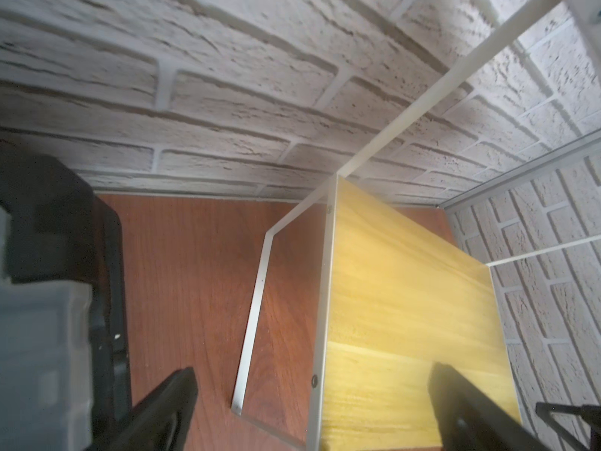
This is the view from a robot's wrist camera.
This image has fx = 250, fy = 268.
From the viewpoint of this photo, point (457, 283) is 0.283 meters away.
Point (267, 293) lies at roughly 0.335 meters from the camera.
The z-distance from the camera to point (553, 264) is 0.534 meters.
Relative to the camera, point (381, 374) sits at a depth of 0.172 meters.
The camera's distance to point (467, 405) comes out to 0.071 meters.
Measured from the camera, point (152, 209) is 0.299 meters away.
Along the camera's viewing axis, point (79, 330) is 0.107 meters out.
